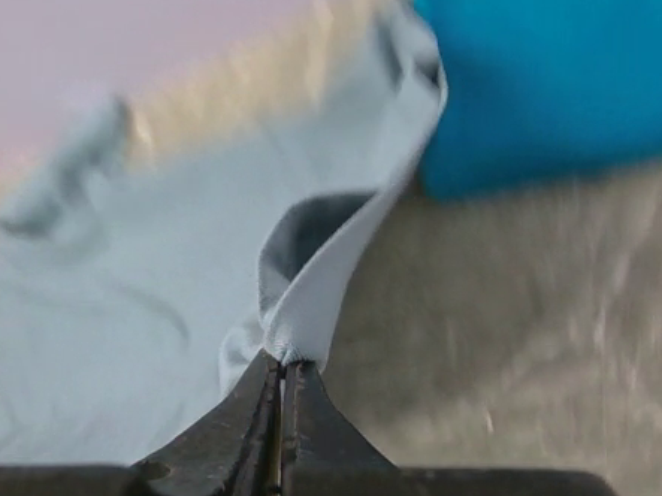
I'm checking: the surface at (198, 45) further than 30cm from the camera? Yes.
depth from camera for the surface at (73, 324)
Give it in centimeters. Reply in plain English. The camera is separated from the surface at (73, 324) by 60.8cm.
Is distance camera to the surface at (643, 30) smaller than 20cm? No.
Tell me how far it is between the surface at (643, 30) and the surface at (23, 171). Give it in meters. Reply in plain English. As the crow flies, the surface at (643, 30) to the surface at (23, 171) is 0.701m.
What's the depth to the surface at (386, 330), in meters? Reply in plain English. Measured from the camera, the surface at (386, 330) is 0.446m away.
